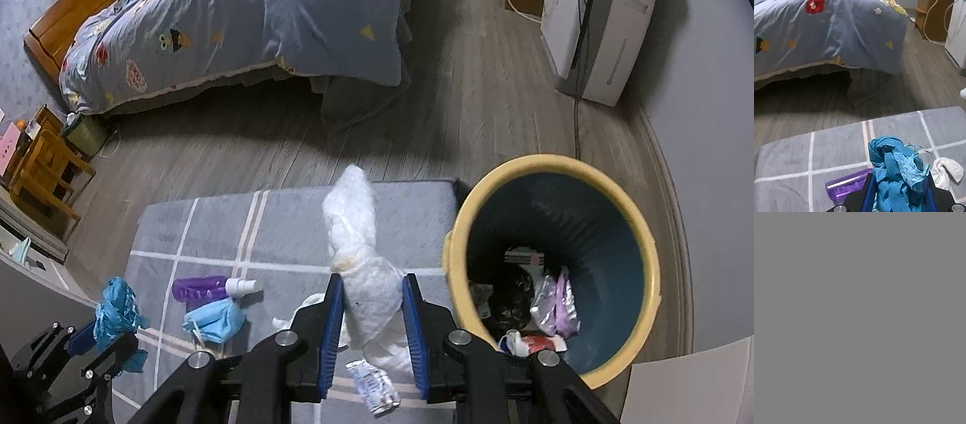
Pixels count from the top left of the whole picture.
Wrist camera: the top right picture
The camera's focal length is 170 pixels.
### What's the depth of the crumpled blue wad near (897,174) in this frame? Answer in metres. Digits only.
0.098

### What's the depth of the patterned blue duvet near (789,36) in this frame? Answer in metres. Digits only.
0.615

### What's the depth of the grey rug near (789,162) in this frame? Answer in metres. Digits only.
0.313

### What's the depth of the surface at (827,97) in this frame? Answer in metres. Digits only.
0.840

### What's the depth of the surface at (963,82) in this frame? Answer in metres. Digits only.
0.877

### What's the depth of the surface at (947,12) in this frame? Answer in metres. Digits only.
1.161

